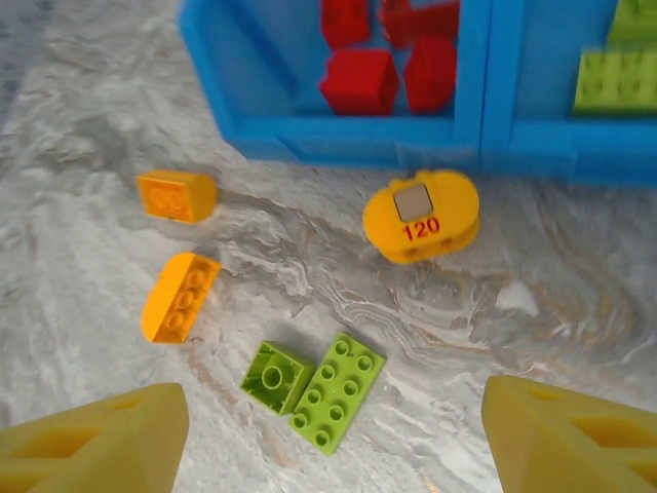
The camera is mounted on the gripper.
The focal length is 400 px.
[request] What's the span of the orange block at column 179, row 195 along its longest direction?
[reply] 5.5cm
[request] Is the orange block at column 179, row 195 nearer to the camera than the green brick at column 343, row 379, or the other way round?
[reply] the green brick
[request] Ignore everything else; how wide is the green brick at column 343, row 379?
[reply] 3.1cm
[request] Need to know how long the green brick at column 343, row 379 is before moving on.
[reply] 6.3cm
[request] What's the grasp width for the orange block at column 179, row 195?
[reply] 3.6cm
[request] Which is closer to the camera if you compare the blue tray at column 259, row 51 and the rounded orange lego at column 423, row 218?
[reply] the rounded orange lego
